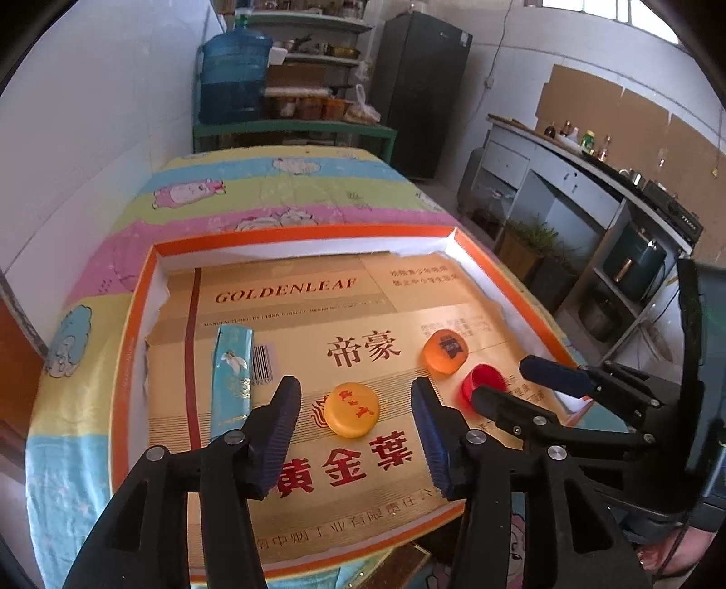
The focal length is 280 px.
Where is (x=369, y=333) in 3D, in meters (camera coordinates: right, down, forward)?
(0.008, 0.015, 0.189)

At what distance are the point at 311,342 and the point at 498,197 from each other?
1558 mm

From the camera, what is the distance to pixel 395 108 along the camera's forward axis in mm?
1639

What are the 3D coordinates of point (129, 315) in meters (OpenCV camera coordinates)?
(-0.138, 0.003, 0.128)

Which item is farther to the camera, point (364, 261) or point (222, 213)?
point (222, 213)

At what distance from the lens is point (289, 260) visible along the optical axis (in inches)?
9.33

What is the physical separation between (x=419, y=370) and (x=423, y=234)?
156 mm

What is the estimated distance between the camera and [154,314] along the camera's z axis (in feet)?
0.539

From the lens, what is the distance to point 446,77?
1.498 metres

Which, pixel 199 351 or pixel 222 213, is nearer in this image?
pixel 199 351

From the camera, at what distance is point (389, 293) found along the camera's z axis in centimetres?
22.7

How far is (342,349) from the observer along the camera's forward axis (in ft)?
0.579

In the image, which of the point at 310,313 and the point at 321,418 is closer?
the point at 321,418

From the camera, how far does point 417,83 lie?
151.1 centimetres

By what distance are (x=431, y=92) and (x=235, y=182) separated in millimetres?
2040

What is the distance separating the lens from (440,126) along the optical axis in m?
1.837

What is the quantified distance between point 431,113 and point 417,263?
2143mm

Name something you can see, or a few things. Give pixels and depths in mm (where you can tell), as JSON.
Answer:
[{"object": "orange-rimmed tray", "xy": [132, 344], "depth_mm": 126}, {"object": "red cap", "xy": [478, 380]}, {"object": "yellow cap", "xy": [350, 410], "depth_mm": 138}, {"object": "orange cap", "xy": [445, 351], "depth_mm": 176}, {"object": "long teal packet", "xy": [233, 376], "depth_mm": 135}, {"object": "counter", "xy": [590, 181]}]
